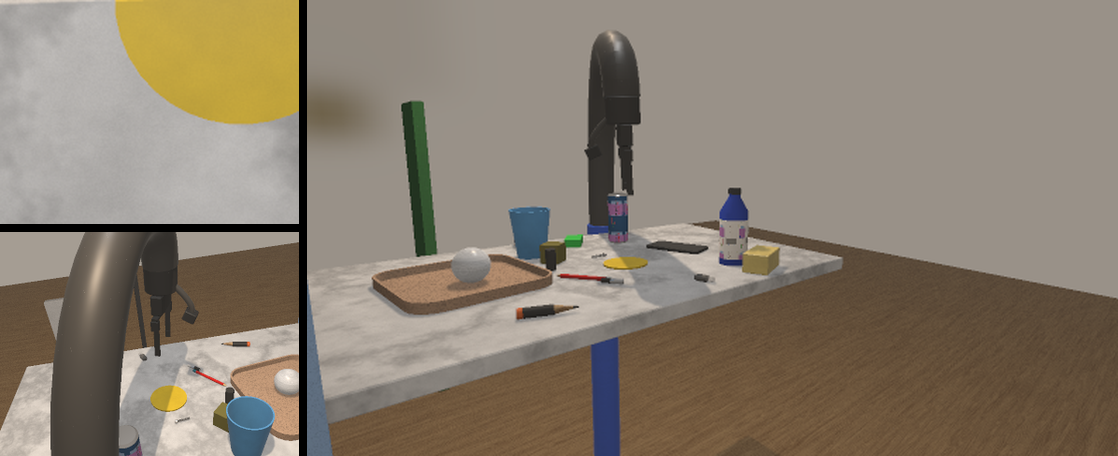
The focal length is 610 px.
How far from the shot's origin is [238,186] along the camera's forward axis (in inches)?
10.70

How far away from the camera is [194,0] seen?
9.25 inches

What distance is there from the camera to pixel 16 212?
287mm

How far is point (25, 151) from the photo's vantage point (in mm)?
273

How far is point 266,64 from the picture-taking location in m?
0.243
